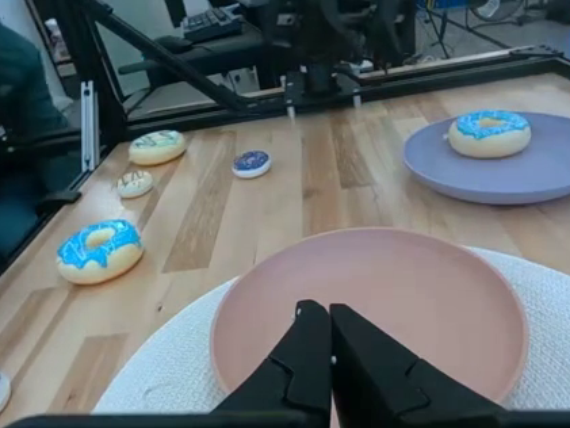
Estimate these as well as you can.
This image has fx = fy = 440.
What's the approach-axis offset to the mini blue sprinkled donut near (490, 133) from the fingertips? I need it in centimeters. ~37.5 cm.
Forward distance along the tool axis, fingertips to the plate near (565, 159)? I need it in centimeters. ~34.8 cm.
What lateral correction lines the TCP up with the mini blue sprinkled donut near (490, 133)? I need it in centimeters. 20.9 cm to the right.
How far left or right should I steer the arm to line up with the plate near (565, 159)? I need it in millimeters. 276 mm to the right.
